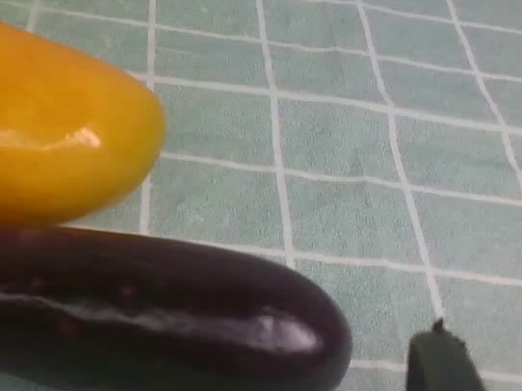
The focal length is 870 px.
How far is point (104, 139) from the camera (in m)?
0.240
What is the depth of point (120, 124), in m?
0.246
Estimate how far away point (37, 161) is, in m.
0.231
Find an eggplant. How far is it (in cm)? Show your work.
Position in the image: (174, 325)
Opposite edges: (27, 379), (54, 226)
Size in the image = √((54 - 27)² + (379 - 226)²) = 155 px
True size ≈ 3.7 cm
Depth = focal length × true size / size in the image = 870 × 3.7 / 155 = 20.8 cm
